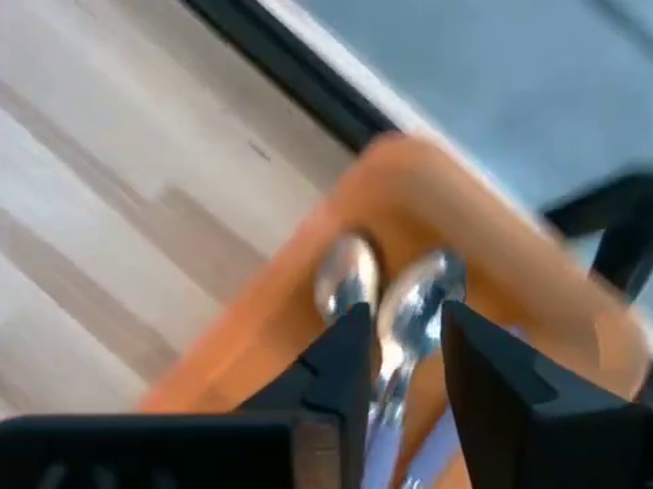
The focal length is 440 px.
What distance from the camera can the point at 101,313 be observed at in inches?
7.66

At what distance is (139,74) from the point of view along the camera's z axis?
214 mm

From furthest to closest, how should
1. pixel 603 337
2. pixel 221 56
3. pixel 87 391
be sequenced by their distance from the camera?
pixel 221 56 > pixel 87 391 > pixel 603 337

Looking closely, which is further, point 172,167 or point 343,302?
point 172,167

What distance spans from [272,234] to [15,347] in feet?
0.37

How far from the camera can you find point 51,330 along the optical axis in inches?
7.55

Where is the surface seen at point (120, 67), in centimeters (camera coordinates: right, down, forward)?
(-9.6, -8.3, 21.4)

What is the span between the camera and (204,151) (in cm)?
21.0

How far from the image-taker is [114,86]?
0.695ft

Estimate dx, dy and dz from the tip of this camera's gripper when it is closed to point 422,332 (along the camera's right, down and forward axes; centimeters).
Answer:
(1.8, 1.7, 6.7)

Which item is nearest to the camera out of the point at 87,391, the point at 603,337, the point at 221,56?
the point at 603,337

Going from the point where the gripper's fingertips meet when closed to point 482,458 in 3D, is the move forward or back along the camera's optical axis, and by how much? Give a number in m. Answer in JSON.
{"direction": "back", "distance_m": 0.033}

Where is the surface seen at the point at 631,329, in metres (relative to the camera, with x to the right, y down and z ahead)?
(0.112, 0.031, 0.151)

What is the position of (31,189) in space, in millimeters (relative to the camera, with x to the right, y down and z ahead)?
(-127, -24, 201)

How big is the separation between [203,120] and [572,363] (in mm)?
196

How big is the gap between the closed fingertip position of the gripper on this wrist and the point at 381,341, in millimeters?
69

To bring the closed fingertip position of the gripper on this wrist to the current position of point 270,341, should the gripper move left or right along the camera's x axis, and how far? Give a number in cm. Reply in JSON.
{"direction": "left", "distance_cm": 4.5}

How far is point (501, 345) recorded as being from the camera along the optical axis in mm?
76

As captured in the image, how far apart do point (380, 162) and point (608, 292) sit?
98mm

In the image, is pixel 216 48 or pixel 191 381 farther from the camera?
pixel 216 48

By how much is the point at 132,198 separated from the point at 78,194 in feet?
0.07

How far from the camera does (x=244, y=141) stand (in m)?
0.21

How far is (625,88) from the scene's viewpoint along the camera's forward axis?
33.47 inches

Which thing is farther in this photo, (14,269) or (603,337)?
(14,269)

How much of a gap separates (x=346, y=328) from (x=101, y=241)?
0.15 m

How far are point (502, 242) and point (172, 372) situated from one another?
14.8cm

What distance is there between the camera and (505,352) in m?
0.07
